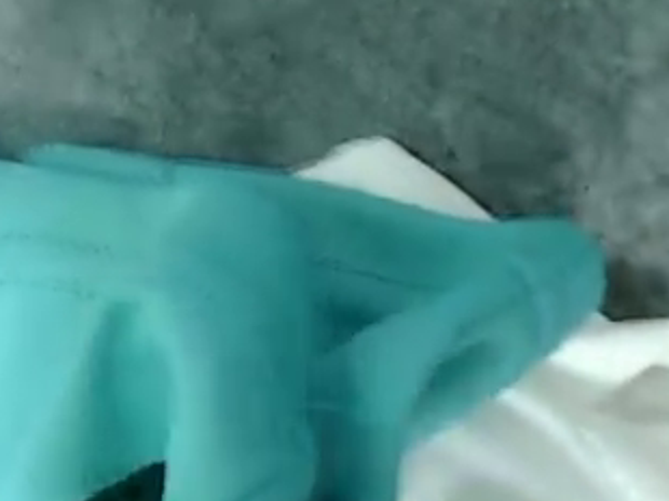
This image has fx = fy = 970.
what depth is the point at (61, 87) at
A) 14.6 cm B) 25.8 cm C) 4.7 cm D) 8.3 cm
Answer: A
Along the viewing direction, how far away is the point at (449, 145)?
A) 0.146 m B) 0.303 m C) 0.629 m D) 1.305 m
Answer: A
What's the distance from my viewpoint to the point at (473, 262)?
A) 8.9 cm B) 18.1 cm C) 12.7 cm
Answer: C
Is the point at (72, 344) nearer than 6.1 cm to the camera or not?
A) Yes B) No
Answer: B
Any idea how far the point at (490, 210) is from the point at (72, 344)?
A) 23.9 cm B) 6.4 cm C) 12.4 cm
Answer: B
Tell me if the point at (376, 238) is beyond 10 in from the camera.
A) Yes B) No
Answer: B
